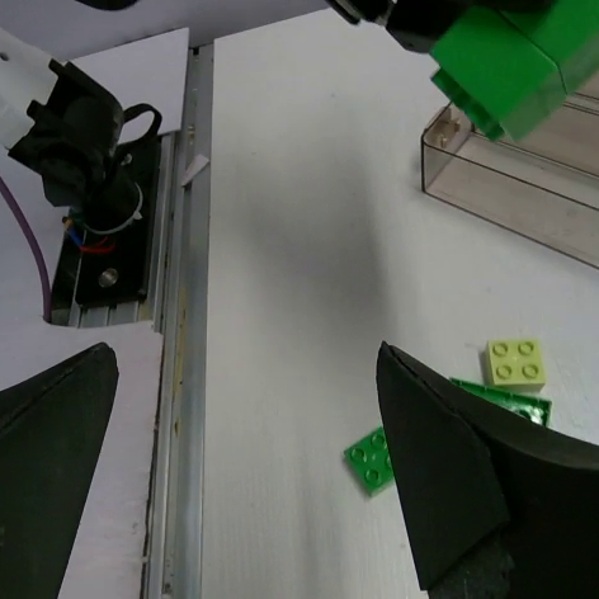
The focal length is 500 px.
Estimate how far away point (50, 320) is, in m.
0.469
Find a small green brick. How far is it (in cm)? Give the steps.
Location: (369, 458)
Endpoints: (361, 440), (389, 484)
Apparent size = √((389 − 361)² + (484 − 440)²) = 52 px
Actual size ≈ 3.2 cm
Distance from the camera = focal length × actual size ÷ apparent size = 500 × 3.2 ÷ 52 = 30.8 cm
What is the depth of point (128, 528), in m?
0.356
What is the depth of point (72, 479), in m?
0.118
